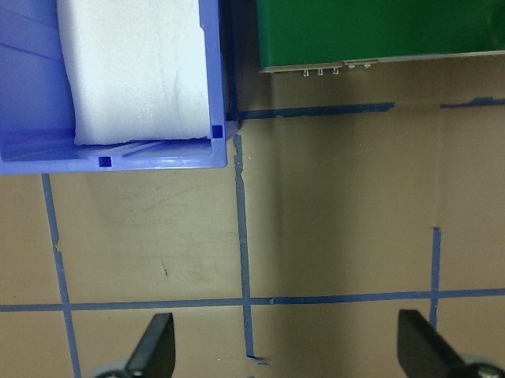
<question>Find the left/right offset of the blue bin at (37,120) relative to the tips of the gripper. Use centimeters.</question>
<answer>Left: 23 centimeters.</answer>
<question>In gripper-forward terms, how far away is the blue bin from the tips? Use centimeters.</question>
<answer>21 centimeters.</answer>
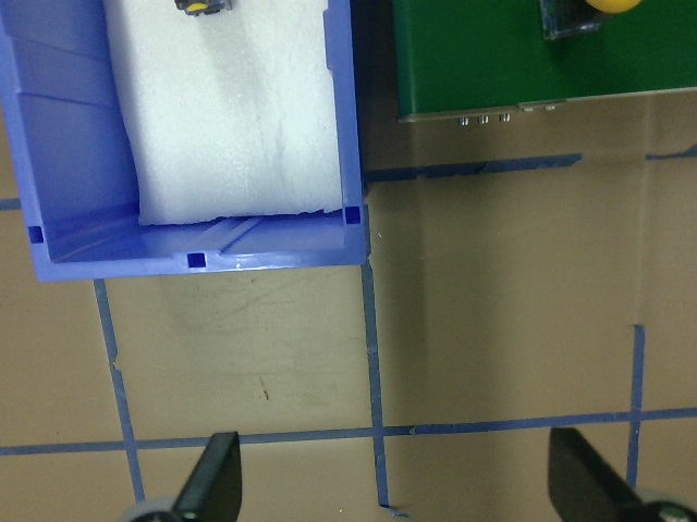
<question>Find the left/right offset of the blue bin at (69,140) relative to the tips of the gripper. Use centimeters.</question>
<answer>Left: 20 centimeters.</answer>
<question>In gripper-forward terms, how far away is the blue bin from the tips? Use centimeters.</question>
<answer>18 centimeters.</answer>
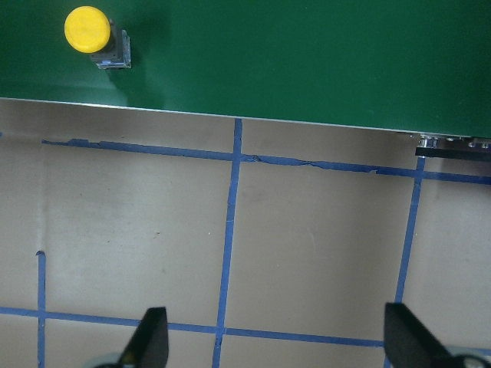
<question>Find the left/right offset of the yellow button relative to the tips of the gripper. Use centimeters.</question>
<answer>Left: 15 centimeters.</answer>
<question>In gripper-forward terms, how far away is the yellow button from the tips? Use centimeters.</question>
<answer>17 centimeters.</answer>
